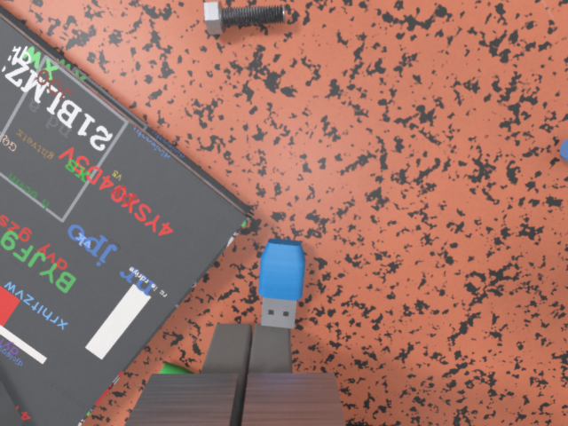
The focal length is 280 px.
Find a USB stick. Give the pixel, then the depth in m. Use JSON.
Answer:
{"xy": [280, 281], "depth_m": 0.094}

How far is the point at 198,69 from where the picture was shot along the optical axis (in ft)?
0.300

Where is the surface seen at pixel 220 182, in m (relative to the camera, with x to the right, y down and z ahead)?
(-0.022, -0.011, 0.098)

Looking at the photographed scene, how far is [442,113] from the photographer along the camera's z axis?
0.293ft

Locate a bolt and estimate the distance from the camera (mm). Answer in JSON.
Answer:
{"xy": [240, 16], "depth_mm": 83}

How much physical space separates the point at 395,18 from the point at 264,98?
0.046 metres

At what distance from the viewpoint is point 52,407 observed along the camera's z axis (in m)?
0.107

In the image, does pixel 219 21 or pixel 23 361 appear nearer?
pixel 219 21

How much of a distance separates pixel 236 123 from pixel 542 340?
0.133 meters

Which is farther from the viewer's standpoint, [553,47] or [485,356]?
[485,356]

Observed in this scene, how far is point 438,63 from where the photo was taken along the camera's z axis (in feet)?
0.285

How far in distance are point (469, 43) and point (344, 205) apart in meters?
0.061

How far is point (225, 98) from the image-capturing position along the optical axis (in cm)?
9.3

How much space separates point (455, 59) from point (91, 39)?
0.380ft

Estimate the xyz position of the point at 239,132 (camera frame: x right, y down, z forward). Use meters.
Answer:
(-0.015, -0.027, 0.095)

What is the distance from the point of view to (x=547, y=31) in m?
0.083

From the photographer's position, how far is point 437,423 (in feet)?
0.365

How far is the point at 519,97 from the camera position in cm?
8.7
